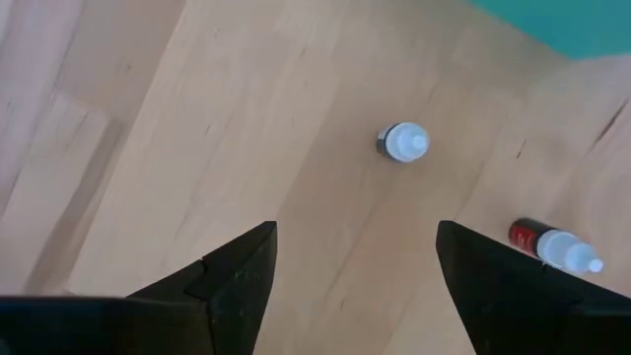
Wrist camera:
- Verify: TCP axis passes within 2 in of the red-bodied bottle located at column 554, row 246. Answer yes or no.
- No
